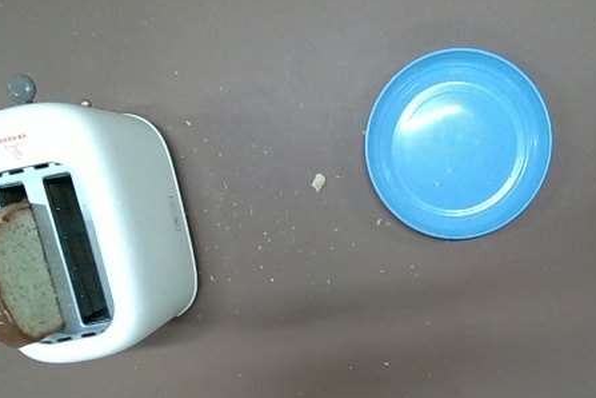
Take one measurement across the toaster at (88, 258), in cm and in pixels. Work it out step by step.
True span ~ 21.6 cm
Edge pixels: (46, 103), (114, 353)
Span in the image = sqrt((114 - 46)**2 + (353 - 103)**2) = 259 px
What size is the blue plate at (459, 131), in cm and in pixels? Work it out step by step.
True span ~ 20.1 cm
Edge pixels: (458, 48), (458, 238)
Span in the image = 238 - 48 = 190 px
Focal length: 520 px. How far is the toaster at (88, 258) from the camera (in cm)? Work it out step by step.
Depth = focal length * true span / span in the image = 520 * 21.6 / 259 = 43.4 cm
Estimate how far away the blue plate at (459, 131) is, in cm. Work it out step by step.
Depth = focal length * true span / span in the image = 520 * 20.1 / 190 = 55.0 cm
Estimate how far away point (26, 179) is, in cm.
42.9
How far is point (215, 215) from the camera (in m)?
0.59
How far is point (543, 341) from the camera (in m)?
0.61
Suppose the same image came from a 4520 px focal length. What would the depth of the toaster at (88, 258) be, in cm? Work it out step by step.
Depth = focal length * true span / span in the image = 4520 * 21.6 / 259 = 377.0 cm
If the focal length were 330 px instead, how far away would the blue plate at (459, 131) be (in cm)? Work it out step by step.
Depth = focal length * true span / span in the image = 330 * 20.1 / 190 = 34.9 cm
